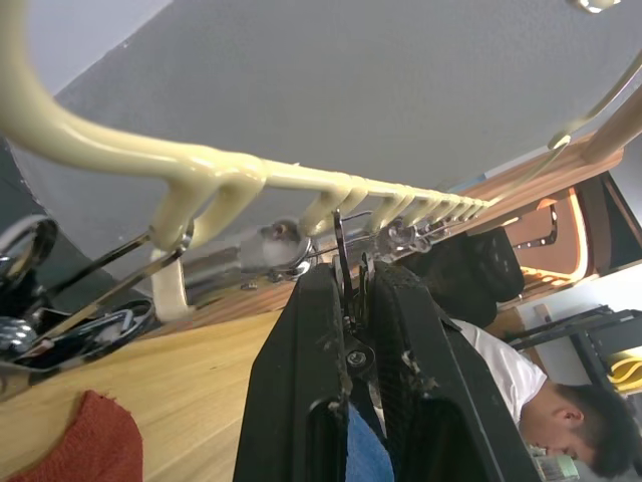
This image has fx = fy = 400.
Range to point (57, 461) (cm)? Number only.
22.7
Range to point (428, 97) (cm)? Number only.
71.1
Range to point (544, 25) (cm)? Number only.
63.5
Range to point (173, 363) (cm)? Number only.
33.4
